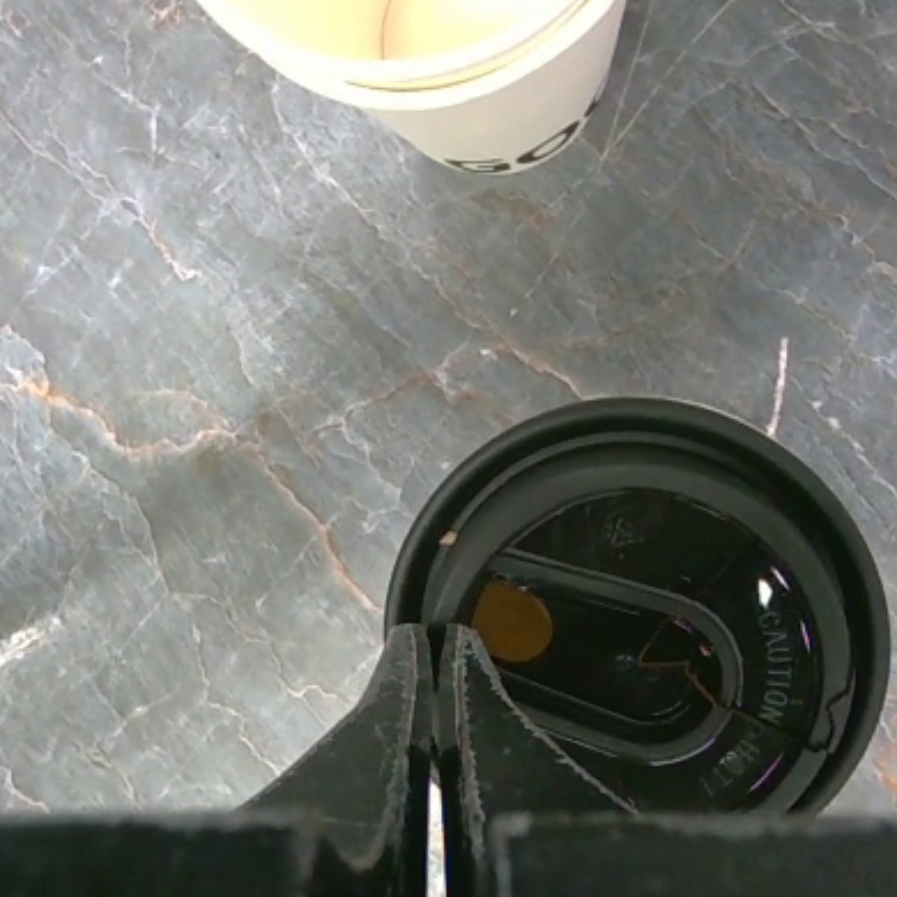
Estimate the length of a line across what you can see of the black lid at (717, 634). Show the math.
Real size ~ 8.5 cm
Endpoints: (477, 456), (865, 743)
Apparent size = sqrt((865 - 477)**2 + (743 - 456)**2) = 483 px
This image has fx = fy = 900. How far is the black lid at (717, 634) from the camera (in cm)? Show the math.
Distance = focal length * real size / apparent size = 900 * 8.5 / 483 = 15.8 cm
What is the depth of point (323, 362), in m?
0.286
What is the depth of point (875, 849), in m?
0.033
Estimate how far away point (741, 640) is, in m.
0.156
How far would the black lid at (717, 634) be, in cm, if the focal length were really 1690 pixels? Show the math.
Distance = focal length * real size / apparent size = 1690 * 8.5 / 483 = 29.7 cm
